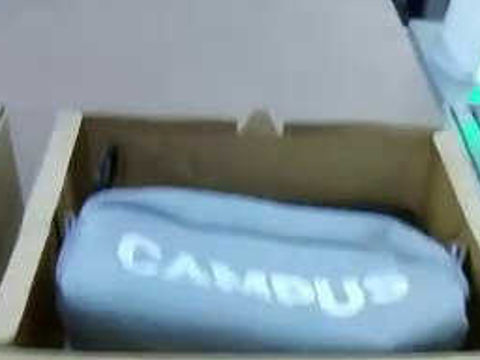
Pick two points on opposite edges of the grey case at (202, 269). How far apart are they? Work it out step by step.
Actual size ≈ 20.7 cm
Opposite edges: (55, 268), (464, 273)
Size in pixels = √((464 - 55)² + (273 - 268)²) = 409 px
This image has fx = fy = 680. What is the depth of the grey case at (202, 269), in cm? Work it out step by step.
Depth = focal length × actual size / size in pixels = 680 × 20.7 / 409 = 34.4 cm
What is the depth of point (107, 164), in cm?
41.6
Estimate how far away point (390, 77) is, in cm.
60.3
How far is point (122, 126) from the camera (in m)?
0.407
